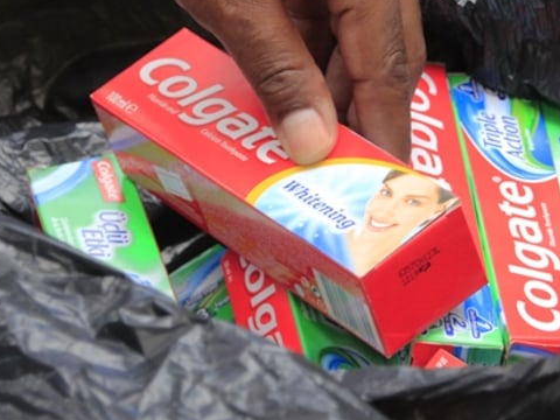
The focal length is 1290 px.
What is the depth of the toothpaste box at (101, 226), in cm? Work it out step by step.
Opposite edges: (109, 154), (156, 290)
Real size ≈ 10.3 cm
Apparent size = sqrt((156 - 109)^2 + (290 - 154)^2) = 144 px
Distance from the camera = focal length * real size / apparent size = 1290 * 10.3 / 144 = 92.3 cm
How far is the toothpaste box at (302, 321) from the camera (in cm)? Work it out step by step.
Opposite edges: (221, 261), (405, 364)
Real size ≈ 13.6 cm
Apparent size = sqrt((405 - 221)^2 + (364 - 261)^2) = 211 px
Distance from the camera = focal length * real size / apparent size = 1290 * 13.6 / 211 = 83.1 cm
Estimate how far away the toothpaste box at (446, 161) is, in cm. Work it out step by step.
Opposite edges: (442, 66), (438, 368)
Real size ≈ 21.2 cm
Apparent size = sqrt((442 - 438)^2 + (368 - 66)^2) = 302 px
Distance from the camera = focal length * real size / apparent size = 1290 * 21.2 / 302 = 90.6 cm
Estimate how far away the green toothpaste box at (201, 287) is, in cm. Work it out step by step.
Opposite edges: (218, 244), (218, 319)
Real size ≈ 5.3 cm
Apparent size = 319 - 244 = 75 px
Distance from the camera = focal length * real size / apparent size = 1290 * 5.3 / 75 = 91.2 cm
